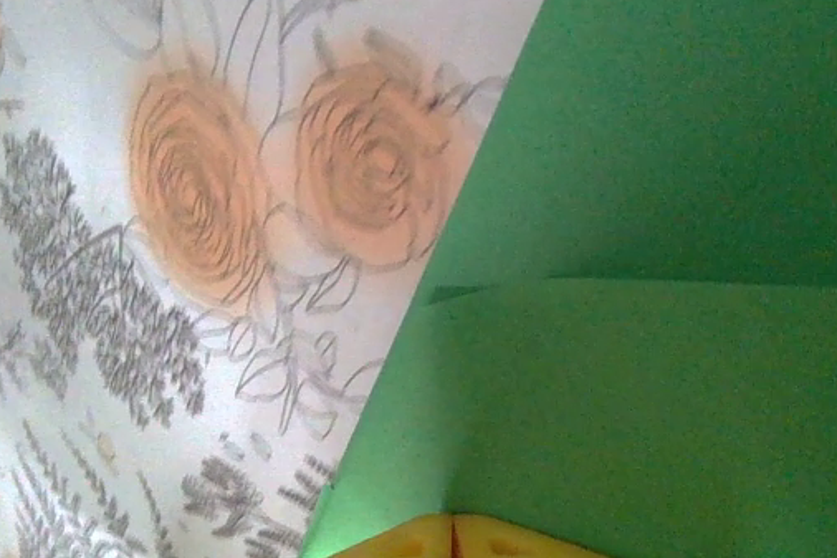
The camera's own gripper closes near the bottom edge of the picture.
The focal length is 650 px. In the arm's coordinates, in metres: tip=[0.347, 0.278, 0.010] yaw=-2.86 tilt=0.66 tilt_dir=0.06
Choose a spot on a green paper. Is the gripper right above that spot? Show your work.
Green paper: pixel (763, 444)
Where the gripper would land: (461, 545)
Error right in the picture ~ 0.038 m
Error up in the picture ~ 0.030 m
Picture right, in the arm's axes = (cos(yaw), sin(yaw)) = (cos(-2.86), sin(-2.86)) = (-0.961, -0.278)
Picture up, in the arm's axes = (-sin(yaw), cos(yaw)) = (0.278, -0.961)
Move = error right * picture right + error up * picture up = 0.038 * (-0.961, -0.278) + 0.030 * (0.278, -0.961) = (-0.028, -0.039) m
New position = tip + move = (0.347, 0.278) + (-0.028, -0.039) = (0.319, 0.239) m
Length of the move = sqrt((-0.028)**2 + (-0.039)**2) = 0.048 m
Lined up (within 0.02 m)? 0.048 >= 0.02, so no
